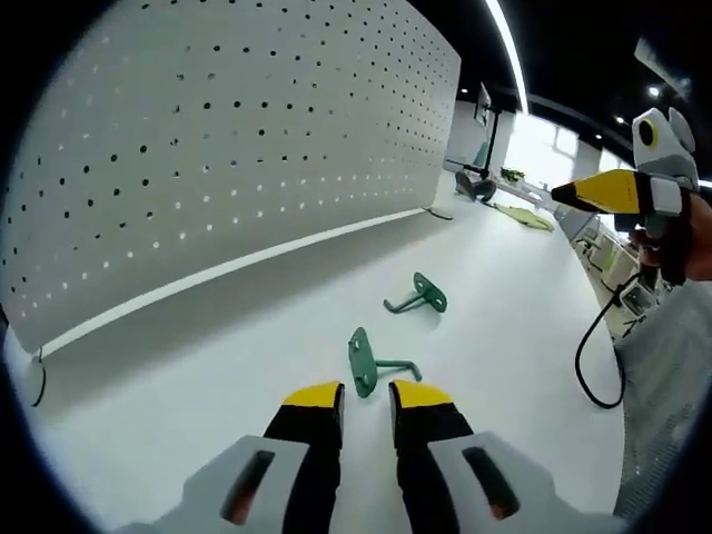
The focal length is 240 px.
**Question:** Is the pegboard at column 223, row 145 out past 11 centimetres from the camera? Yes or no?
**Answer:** Yes

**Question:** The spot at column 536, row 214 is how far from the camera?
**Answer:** 94.7 centimetres

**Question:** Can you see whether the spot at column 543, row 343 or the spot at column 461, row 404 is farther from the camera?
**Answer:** The spot at column 543, row 343

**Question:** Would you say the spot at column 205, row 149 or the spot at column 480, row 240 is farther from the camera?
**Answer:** The spot at column 480, row 240

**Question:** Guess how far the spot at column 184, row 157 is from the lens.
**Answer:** 12.4 centimetres

